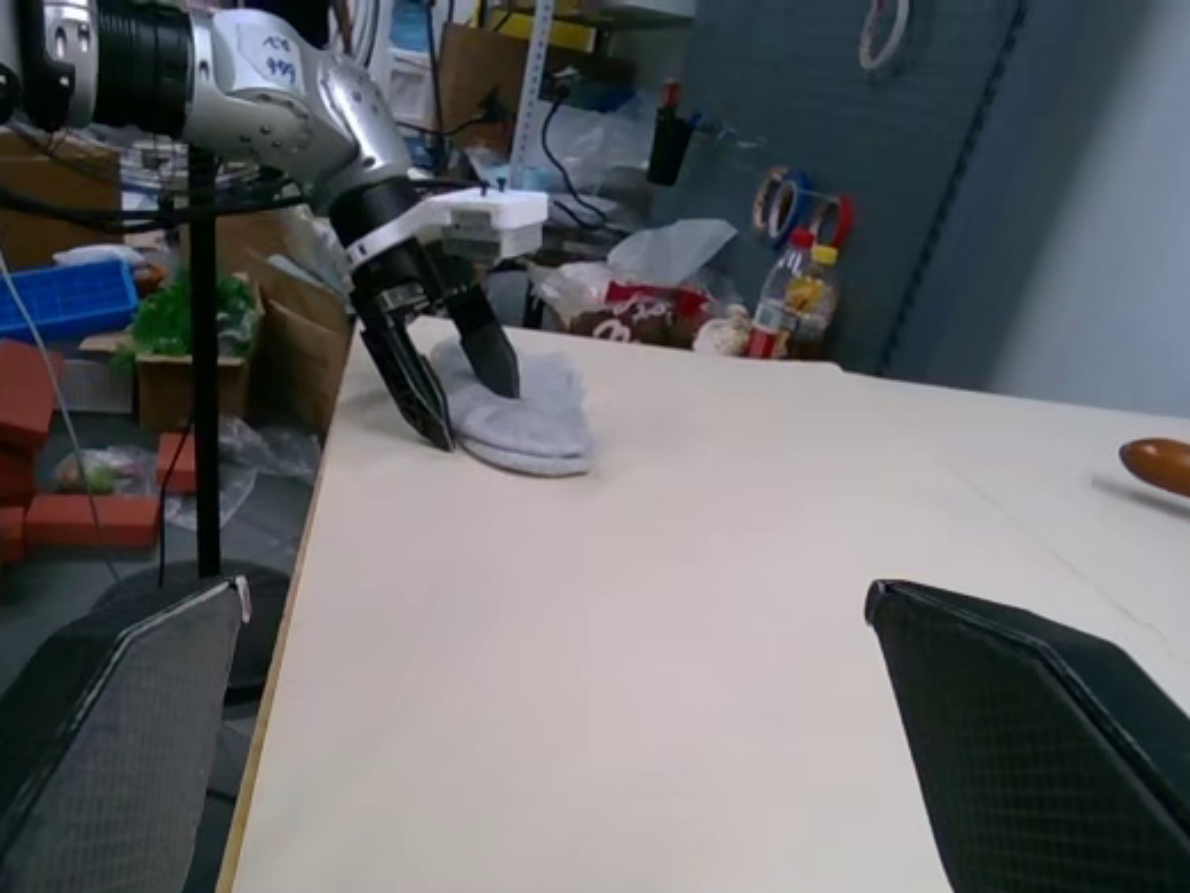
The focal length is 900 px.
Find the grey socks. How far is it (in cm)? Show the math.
Pixel: (522, 417)
Edge pixels: (449, 403), (586, 415)
Span in pixels = √((586 − 449)² + (415 − 403)²) = 138 px
True span ≈ 7.8 cm
Distance = focal length × true span / span in pixels = 900 × 7.8 / 138 = 50.9 cm
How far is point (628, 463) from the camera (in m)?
0.496
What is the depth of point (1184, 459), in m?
0.551
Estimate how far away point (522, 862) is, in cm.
23.8
